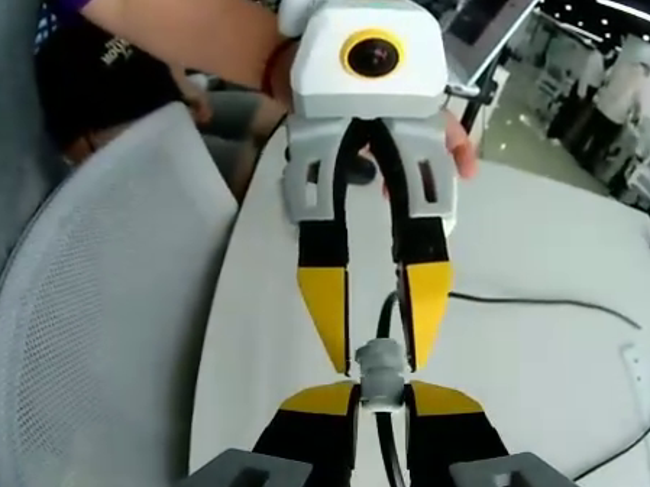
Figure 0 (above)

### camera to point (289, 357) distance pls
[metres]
Depth: 0.273 m.

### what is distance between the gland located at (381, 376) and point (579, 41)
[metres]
Roughly 5.224 m in a straight line.

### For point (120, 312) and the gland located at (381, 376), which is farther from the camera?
The more distant is point (120, 312).

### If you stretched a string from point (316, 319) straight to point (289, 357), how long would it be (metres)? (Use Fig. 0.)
Looks like 0.169 m.

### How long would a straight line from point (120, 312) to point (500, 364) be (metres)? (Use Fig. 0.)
I get 0.383 m.

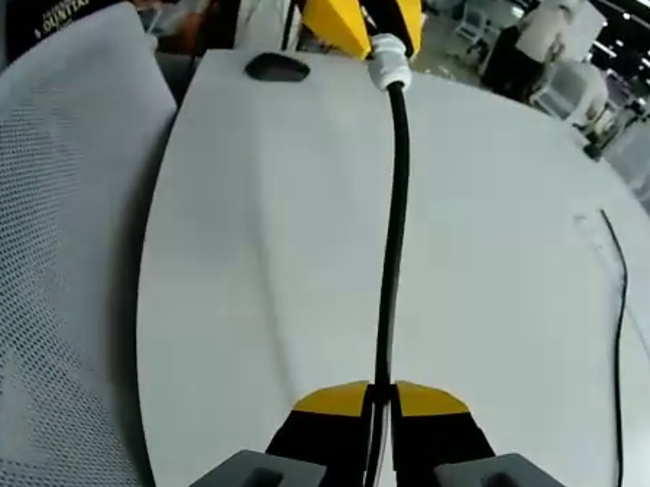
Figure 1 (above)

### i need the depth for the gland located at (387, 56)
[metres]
Maybe 0.116 m.

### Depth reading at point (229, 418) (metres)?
I'd estimate 0.155 m.

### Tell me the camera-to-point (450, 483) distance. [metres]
Somewhere near 0.045 m.

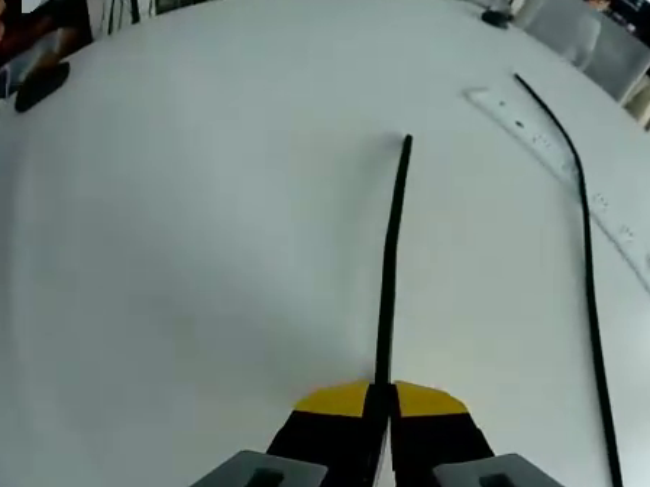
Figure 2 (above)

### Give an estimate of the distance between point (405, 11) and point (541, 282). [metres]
Roughly 0.531 m in a straight line.

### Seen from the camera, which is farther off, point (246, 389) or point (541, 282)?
Point (541, 282) lies farther out.

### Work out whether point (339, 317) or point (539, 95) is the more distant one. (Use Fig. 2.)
Probably point (539, 95).

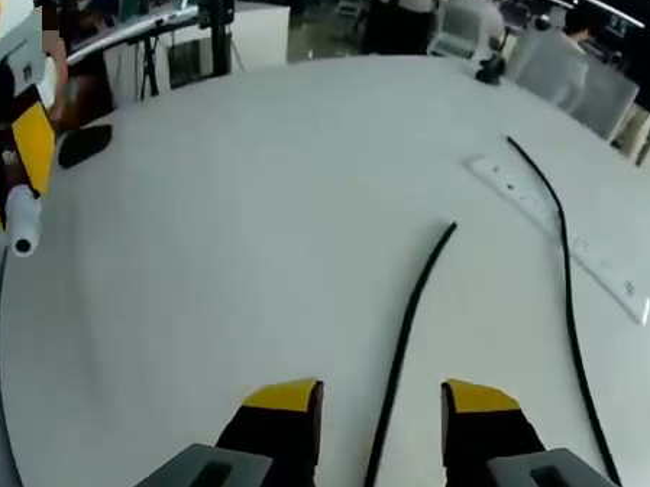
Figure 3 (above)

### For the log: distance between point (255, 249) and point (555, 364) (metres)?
Roughly 0.257 m in a straight line.

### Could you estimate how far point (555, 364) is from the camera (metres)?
Depth: 0.174 m.

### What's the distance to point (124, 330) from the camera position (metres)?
The camera is 0.185 m from point (124, 330).

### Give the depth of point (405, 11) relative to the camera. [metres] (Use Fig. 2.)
That's 0.427 m.

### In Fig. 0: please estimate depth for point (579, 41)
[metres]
The camera is 2.491 m from point (579, 41).

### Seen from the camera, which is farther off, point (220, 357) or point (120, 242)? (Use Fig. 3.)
Point (120, 242) is the farther one.

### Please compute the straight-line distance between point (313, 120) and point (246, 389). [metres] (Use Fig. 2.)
They're about 0.178 m apart.

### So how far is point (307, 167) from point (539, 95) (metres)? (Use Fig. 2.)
Roughly 0.361 m.

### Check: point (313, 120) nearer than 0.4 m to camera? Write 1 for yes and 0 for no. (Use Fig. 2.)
1

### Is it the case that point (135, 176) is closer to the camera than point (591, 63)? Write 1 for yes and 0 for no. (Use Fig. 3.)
1

